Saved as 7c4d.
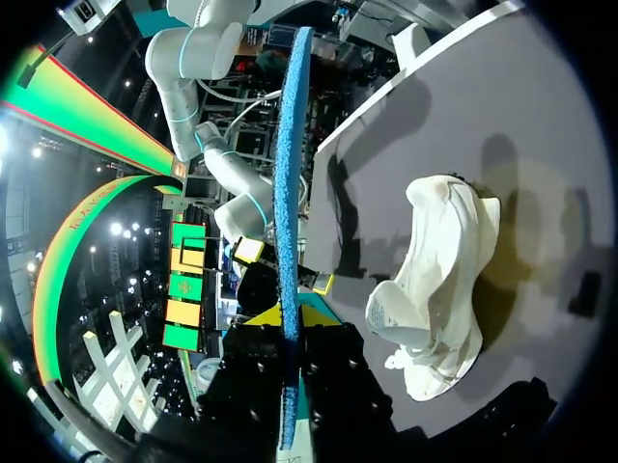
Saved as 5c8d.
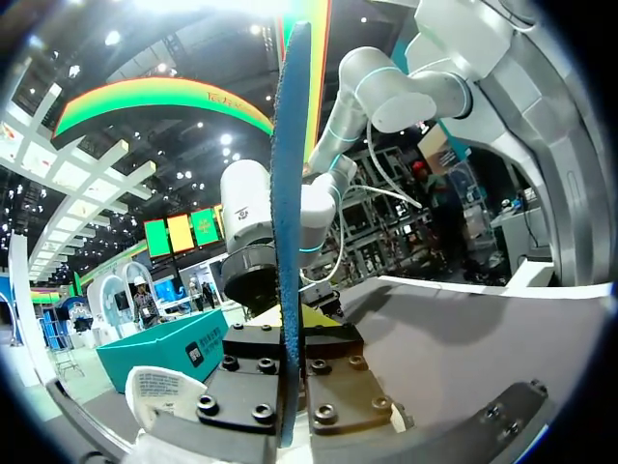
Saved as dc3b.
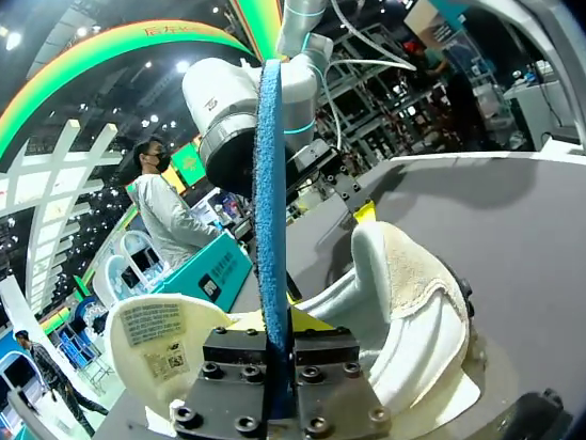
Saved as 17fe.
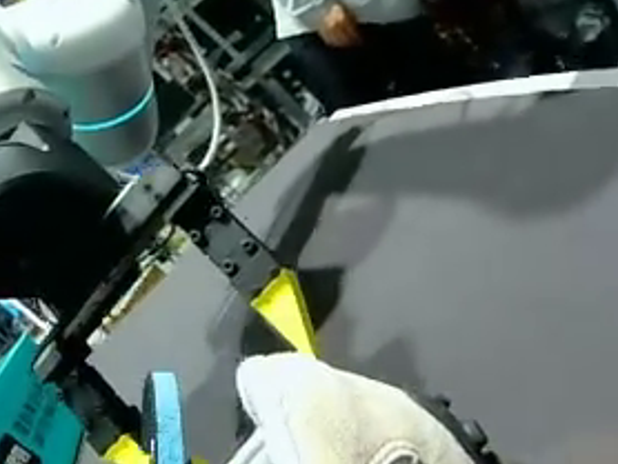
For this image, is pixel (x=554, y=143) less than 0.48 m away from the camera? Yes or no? yes
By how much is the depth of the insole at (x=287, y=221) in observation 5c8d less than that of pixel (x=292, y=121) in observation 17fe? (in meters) 2.34 m
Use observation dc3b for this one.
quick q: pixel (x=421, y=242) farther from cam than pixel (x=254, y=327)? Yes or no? yes
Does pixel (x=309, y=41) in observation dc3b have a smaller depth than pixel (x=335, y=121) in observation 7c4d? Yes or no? yes
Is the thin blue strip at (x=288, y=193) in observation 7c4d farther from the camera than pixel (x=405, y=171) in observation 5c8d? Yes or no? no
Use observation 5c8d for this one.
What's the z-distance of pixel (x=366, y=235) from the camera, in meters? about 2.34 m
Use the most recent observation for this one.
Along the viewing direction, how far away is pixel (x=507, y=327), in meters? about 0.22 m
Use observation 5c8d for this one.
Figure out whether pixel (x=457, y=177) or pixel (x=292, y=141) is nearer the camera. pixel (x=292, y=141)
